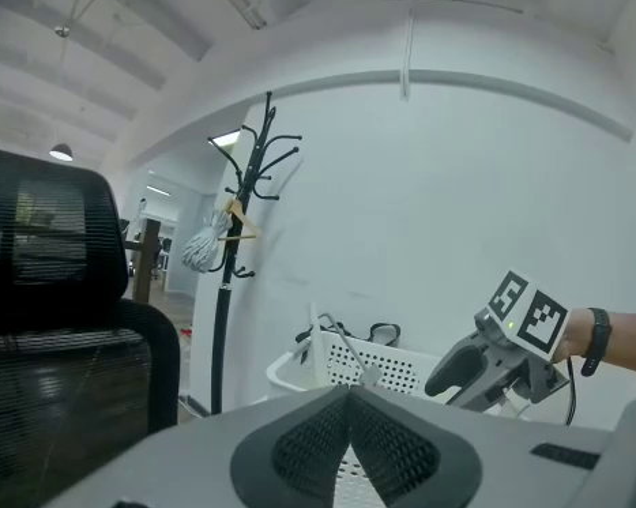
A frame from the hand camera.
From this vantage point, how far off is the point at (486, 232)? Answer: Around 59.9 cm
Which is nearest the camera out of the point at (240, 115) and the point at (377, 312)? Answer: The point at (377, 312)
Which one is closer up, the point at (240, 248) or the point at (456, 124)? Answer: The point at (456, 124)
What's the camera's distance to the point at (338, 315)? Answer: Around 76.3 cm
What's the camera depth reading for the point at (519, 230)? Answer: Around 54.7 cm
